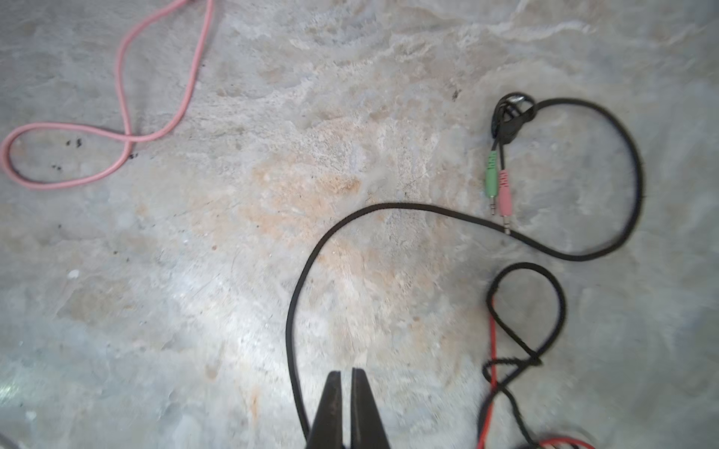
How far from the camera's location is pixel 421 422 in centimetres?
20.6

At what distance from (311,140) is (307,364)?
0.174 m

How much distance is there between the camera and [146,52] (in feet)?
0.708

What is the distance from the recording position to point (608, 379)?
20.7cm

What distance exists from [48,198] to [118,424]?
0.185 m

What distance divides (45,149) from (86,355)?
6.52 inches

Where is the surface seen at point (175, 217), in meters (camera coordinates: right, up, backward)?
(-0.143, 0.019, -0.211)

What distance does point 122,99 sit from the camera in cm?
21.3

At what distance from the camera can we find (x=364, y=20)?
0.217 m

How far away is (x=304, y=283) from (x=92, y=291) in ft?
0.576

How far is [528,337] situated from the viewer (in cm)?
20.8

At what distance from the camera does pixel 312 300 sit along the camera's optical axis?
20.9cm

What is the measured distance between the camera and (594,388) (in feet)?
0.680

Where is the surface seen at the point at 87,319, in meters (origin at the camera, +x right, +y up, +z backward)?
(-0.214, -0.059, -0.208)
